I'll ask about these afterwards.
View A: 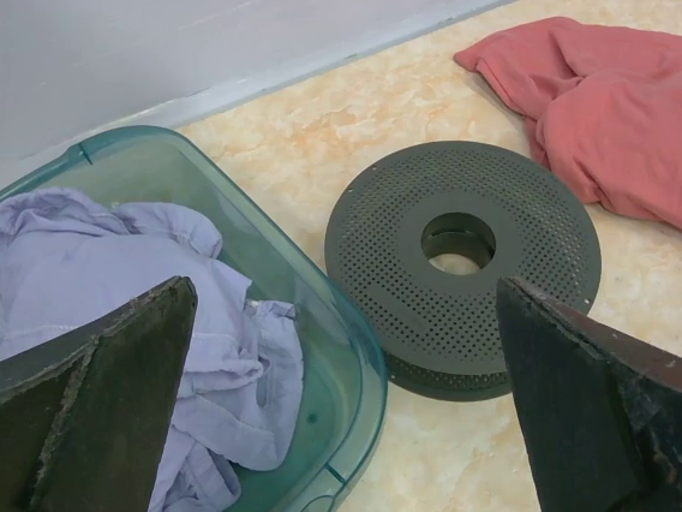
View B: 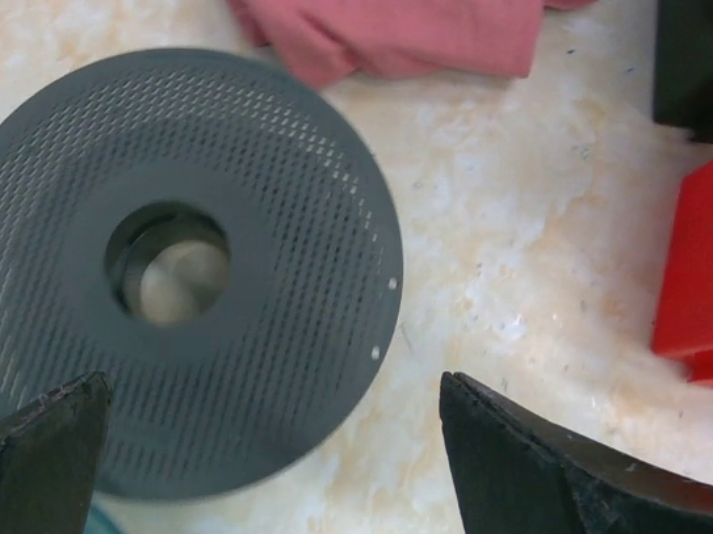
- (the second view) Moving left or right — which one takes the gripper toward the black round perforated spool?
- left
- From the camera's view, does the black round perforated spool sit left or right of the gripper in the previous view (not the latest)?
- right
